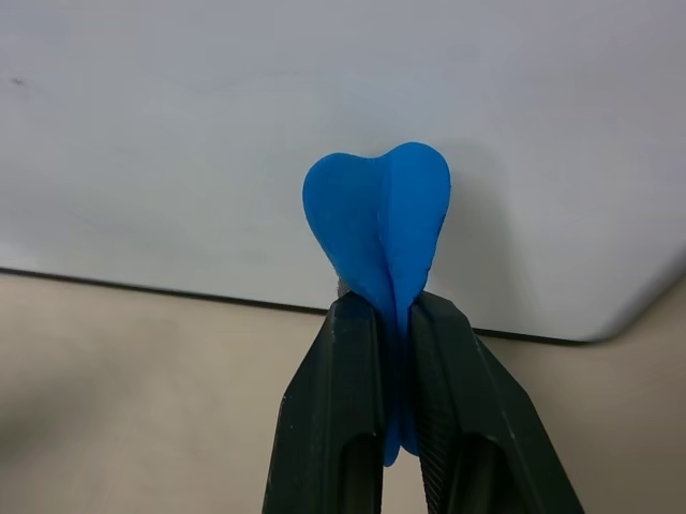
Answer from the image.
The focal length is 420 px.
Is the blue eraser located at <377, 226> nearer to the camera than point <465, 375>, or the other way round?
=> point <465, 375>
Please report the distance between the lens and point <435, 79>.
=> about 4.0 inches
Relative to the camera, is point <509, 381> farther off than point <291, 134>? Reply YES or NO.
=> NO
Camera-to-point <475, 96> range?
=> about 4.1 inches
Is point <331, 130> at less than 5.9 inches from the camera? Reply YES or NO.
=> YES
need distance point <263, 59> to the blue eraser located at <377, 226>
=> about 2.0 inches
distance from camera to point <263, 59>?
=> about 4.0 inches
